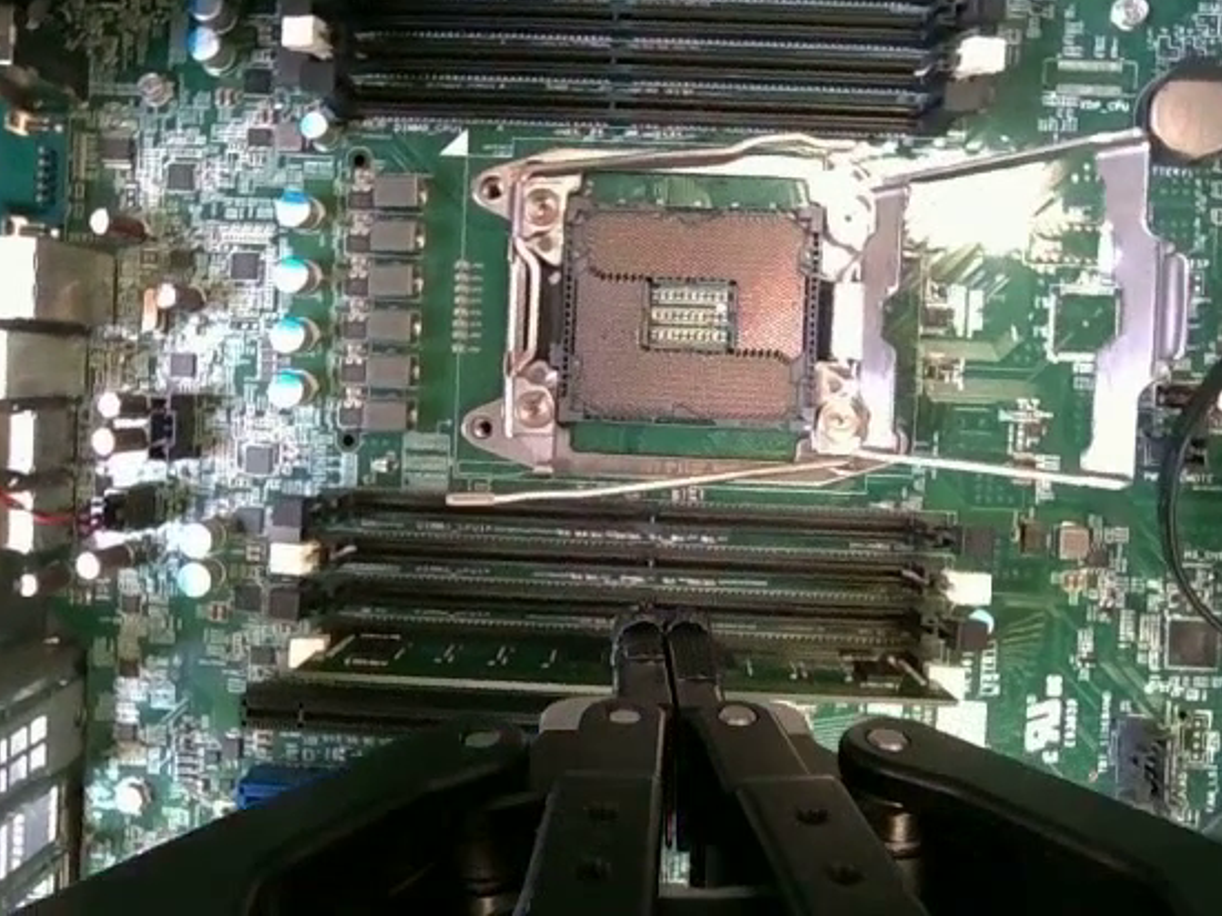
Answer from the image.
1. From this photo, how wide is the CPU socket? Report lengths in m.
0.058 metres
2. What distance is the ram from the camera at? Report lengths in m.
0.197 metres
3. Estimate, in the real 3D scene, the distance from the CPU socket at (x=690, y=318) to the ram at (x=446, y=646). Report lengths in m.
0.093 metres
4. the depth at the CPU socket? Report lengths in m.
0.203 metres
